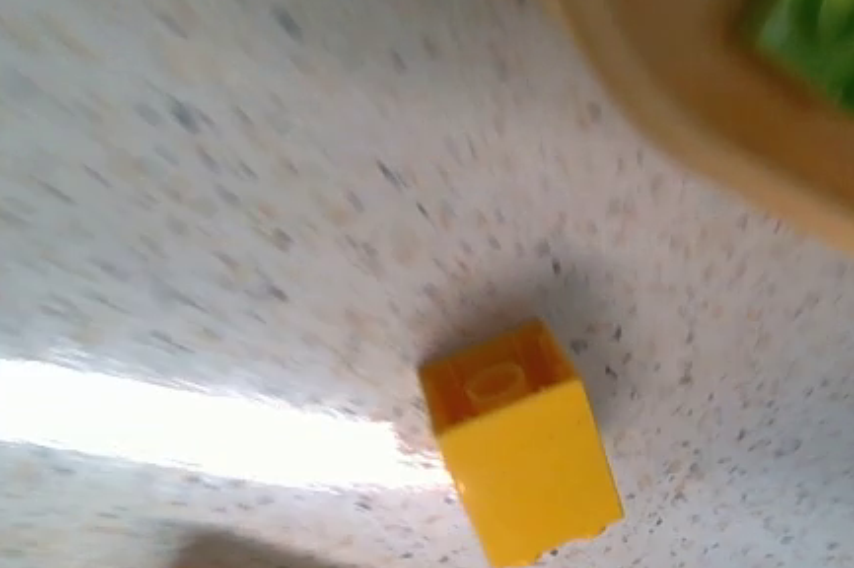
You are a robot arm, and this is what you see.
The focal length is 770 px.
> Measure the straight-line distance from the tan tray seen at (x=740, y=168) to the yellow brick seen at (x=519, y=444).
Approximately 7.4 cm.
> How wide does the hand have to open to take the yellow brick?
Approximately 3.1 cm.
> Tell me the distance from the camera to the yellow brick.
Approximately 15.6 cm.
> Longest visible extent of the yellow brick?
Approximately 4.8 cm.
